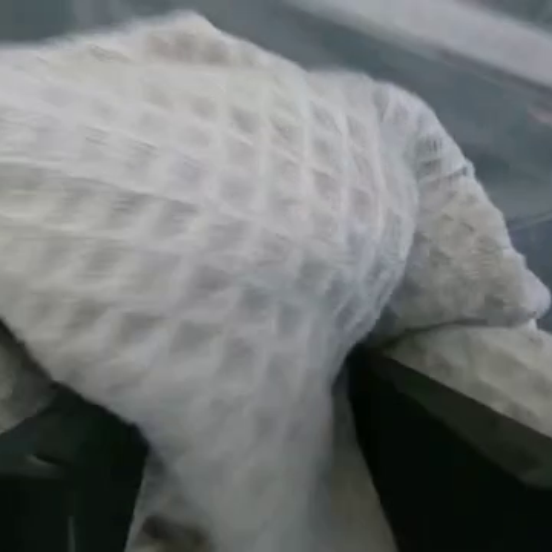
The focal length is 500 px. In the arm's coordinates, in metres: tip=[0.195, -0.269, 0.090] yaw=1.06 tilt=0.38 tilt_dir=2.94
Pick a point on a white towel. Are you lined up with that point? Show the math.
White towel: at (247, 353)
Going straight down, the gripper lands at: (258, 362)
Offset right in the picture ≈ 0.000 m
Offset up in the picture ≈ 0.008 m
Picture right, in the arm's axes = (cos(yaw), sin(yaw)) = (cos(1.06), sin(1.06)) = (0.489, 0.872)
Picture up, in the arm's axes = (-sin(yaw), cos(yaw)) = (-0.872, 0.489)
Move = offset right * picture right + offset up * picture up = 0.000 * (0.489, 0.872) + 0.008 * (-0.872, 0.489) = (-0.007, 0.004) m
Target = tip + move = (0.195, -0.269) + (-0.007, 0.004) = (0.188, -0.265) m
Distance to move = sqrt((-0.007)^2 + 0.004^2) = 0.008 m
Lined up (within 0.02 m)? 0.008 < 0.02, so yes
